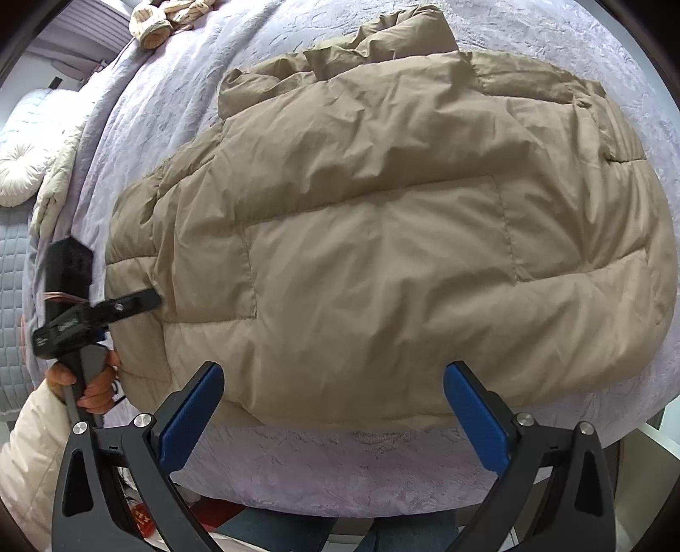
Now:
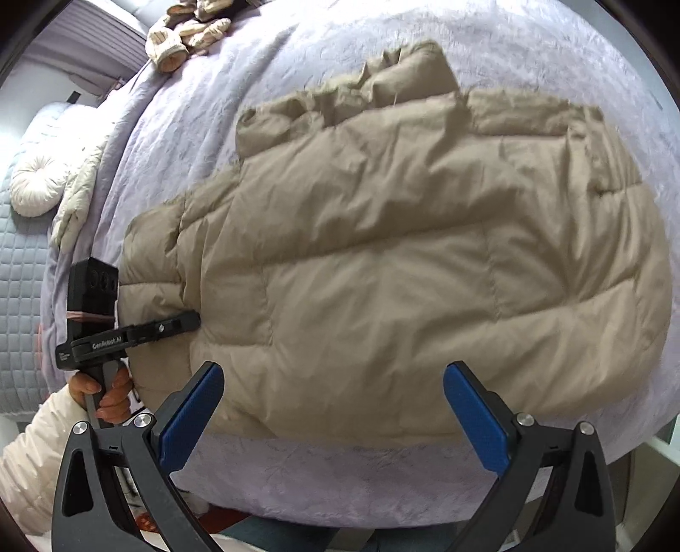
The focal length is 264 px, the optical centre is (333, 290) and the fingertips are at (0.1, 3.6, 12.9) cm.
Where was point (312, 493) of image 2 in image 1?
[306, 483]
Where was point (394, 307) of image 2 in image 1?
[402, 264]
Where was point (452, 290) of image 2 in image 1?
[467, 246]
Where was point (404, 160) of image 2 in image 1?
[407, 107]
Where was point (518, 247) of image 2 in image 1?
[534, 204]
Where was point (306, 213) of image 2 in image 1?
[295, 163]
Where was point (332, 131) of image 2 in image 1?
[324, 84]
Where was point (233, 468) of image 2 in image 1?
[219, 457]
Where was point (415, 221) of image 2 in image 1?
[421, 170]
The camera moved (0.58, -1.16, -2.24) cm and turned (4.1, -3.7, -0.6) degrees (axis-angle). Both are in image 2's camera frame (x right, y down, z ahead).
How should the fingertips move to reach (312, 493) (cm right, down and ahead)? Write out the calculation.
Match in image 1: (306, 483)
Lens distortion: too large to triangulate
Depth ~ 20.8 cm
Right of the camera ~ -2.2 cm
Down from the camera ~ 20.5 cm
Offset = (right, down, depth) - fingertips = (-2.2, 20.5, 20.8) - (0.1, 3.6, 12.9) = (-2.3, 16.9, 7.9) cm
Would the fingertips close on that exact spot? no
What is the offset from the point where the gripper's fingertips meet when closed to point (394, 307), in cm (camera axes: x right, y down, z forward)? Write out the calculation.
Match in image 1: (402, 264)
Lens distortion: small
Corrected for the turn = (402, 264) rotated by (-4.1, 3.7, 0.6) degrees = (420, 283)
Disparity in x = 420 - 394 = 26 px
Pixels from centre = 420 - 333 = 87 px
Depth = (focal length * move right - pixels from centre * move ahead) / disparity = (264 * 0.58 - 87 * (-2.24)) / 26 = (153.12 - (-194.88)) / 26 = 348 / 26 = 13.4 cm
Right of the camera = (x - centre x) * depth / focal length = (394 - 333) * 13.4 / 264 = 3.1 cm
Down from the camera = (y - centre y) * depth / focal length = (307 - 290) * 13.4 / 264 = 0.9 cm
Offset = (right, down, depth) - fingertips = (3.1, 0.9, 13.4) - (0.1, 3.6, 12.9) = (3.0, -2.7, 0.5) cm
Would the fingertips close on that exact spot? no
